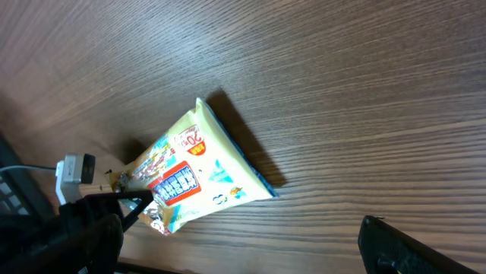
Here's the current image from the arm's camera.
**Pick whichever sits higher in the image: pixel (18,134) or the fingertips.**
pixel (18,134)

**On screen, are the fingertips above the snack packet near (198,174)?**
no

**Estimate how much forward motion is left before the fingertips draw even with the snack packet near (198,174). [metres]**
0.178 metres

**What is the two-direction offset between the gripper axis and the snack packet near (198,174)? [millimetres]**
52 millimetres to the left, 93 millimetres down

